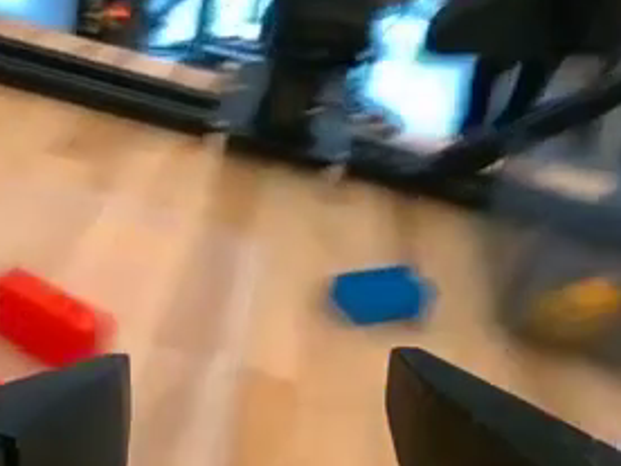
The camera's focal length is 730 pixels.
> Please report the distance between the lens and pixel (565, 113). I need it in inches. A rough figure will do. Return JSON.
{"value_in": 25}
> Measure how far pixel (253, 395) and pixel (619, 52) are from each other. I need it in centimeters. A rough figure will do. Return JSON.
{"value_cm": 24}
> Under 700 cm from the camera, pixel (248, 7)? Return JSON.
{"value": true}
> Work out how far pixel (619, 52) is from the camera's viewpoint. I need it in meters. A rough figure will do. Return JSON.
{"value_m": 0.25}
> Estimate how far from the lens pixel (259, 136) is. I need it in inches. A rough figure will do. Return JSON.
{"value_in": 26}
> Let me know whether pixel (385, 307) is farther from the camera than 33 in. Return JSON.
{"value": false}
